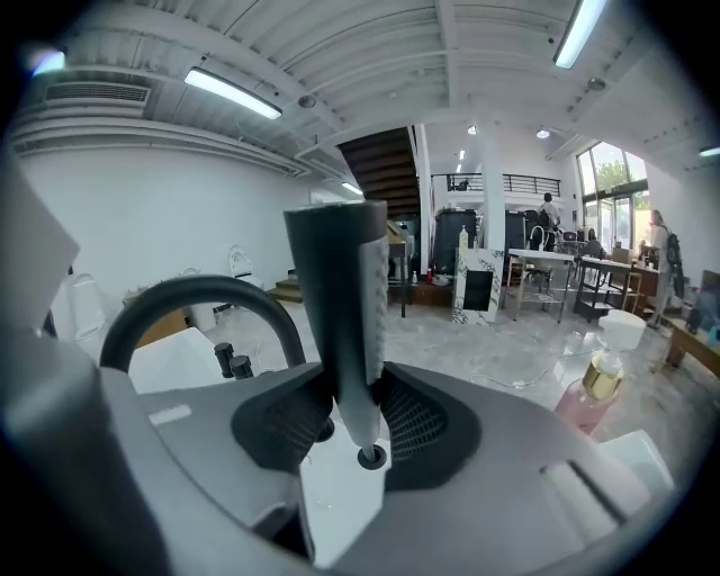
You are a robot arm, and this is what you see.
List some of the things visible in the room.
Ceiling lights, staircase, tables, people, pump bottle, windows
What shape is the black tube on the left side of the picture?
It is curved into an arch.
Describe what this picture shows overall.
A wide fisheye view shows a gripper in front of a bright, white-walled workshop with tables, stairs and people in the background.
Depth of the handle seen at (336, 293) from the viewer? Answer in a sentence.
The handle seen at (336, 293) lies at roughly 0.06 meters from the camera.
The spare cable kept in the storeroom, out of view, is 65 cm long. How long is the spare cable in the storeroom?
The spare cable is 65 cm long.
